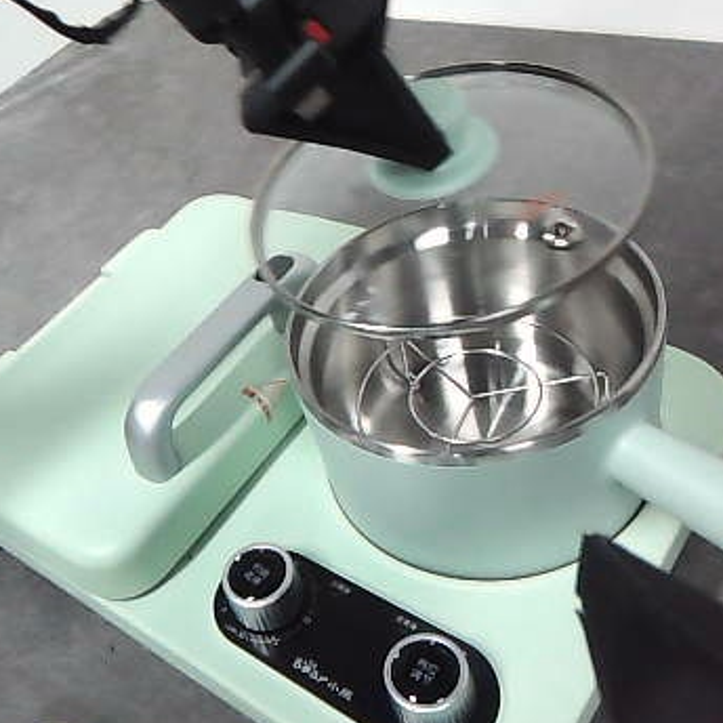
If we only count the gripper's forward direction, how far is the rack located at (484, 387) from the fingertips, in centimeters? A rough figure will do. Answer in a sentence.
For the fingertips to be even with the rack located at (484, 387), the arm must advance 26 cm.

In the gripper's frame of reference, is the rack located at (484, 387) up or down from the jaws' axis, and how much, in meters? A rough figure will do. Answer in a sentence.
The up/down offset of the rack located at (484, 387) from the tool axis, in the gripper frame, is 0.09 m down.

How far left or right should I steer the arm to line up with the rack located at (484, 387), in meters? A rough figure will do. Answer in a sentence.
Taken left-right from the claw, the rack located at (484, 387) is located 0.10 m to the right.

